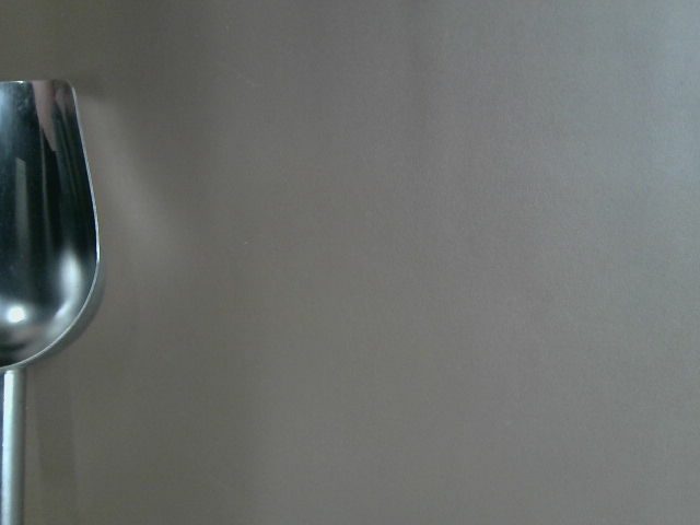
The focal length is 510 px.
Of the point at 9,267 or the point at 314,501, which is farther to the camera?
the point at 314,501

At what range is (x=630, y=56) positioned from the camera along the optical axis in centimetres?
26.8

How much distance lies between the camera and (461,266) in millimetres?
272

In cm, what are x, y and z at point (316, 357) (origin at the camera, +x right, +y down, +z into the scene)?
(-1.9, 5.2, 27.3)

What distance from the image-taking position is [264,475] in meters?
0.275

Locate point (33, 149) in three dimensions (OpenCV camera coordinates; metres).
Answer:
(-0.158, -0.055, 0.250)

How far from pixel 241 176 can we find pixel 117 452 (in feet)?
0.536

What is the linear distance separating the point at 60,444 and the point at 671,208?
0.353 m

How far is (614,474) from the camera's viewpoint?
276 mm

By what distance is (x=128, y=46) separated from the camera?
266 mm

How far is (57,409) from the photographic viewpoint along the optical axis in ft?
0.893

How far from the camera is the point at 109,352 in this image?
10.69 inches

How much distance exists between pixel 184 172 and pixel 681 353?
0.286 metres

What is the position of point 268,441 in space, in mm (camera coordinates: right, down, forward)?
(-45, 98, 274)

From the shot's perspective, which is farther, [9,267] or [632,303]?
[632,303]

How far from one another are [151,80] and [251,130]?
5.9 cm

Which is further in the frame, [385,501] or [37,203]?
[385,501]

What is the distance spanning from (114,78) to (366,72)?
0.134 metres

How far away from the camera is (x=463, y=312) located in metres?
0.273

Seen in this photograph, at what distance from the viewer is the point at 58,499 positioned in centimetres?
27.4

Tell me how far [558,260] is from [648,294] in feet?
0.172
